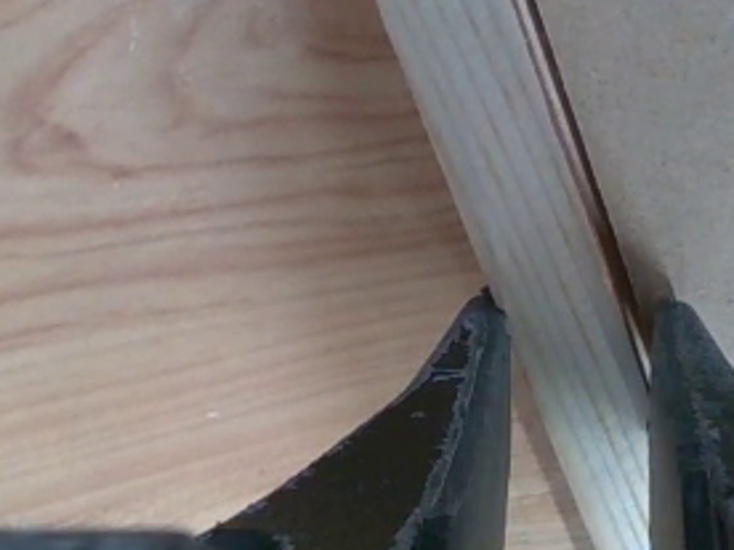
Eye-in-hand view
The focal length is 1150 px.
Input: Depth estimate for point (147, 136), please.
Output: It's roughly 15.0 cm from the lens.
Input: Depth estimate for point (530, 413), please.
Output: It's roughly 16.8 cm from the lens.
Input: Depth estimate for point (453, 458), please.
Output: It's roughly 9.4 cm from the lens.
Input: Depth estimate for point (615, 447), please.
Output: It's roughly 16.4 cm from the lens.
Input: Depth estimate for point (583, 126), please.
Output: It's roughly 14.2 cm from the lens.
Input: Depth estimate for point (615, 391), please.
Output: It's roughly 15.9 cm from the lens.
